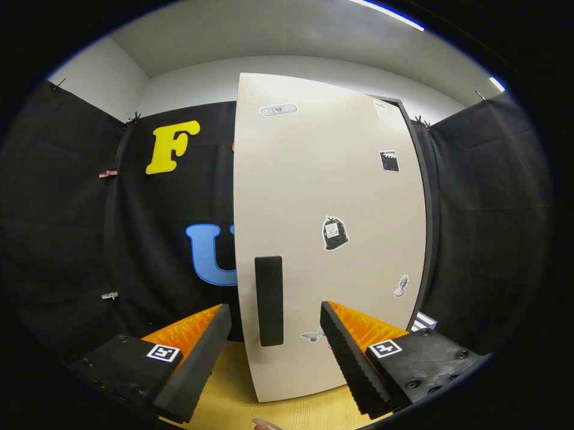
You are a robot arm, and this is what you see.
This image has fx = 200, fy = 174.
Along the optical axis, the spot at x=439, y=246 is offset behind the spot at x=165, y=289 by 18 cm.
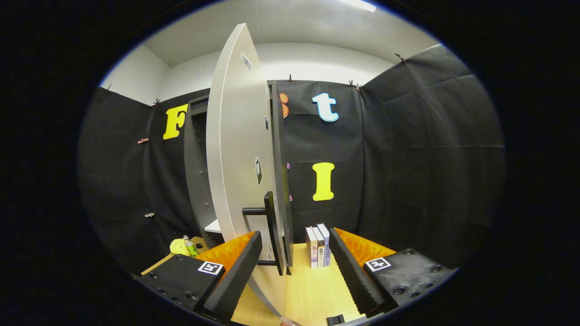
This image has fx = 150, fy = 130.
Along the optical axis, the spot at x=338, y=220 is offset behind the spot at x=358, y=272 by 98 cm.
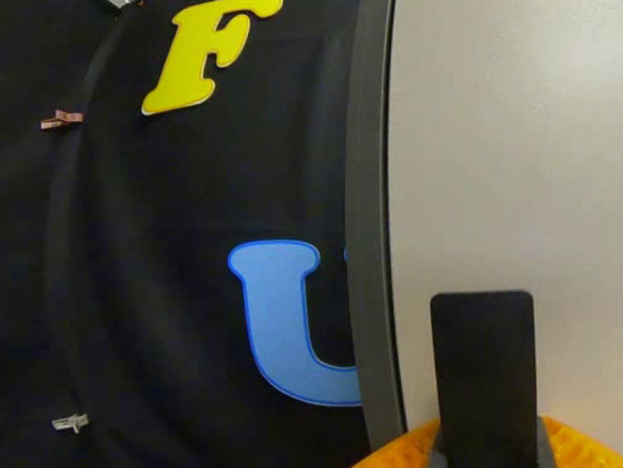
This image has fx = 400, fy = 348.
Along the optical axis, the spot at x=191, y=124 is offset behind the spot at x=275, y=394 by 9 cm.
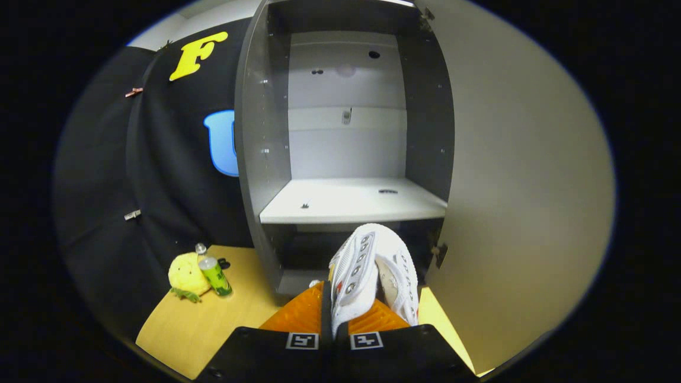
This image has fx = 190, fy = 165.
Along the optical axis, the spot at x=208, y=125 is offset behind the spot at x=466, y=201 by 29 cm.
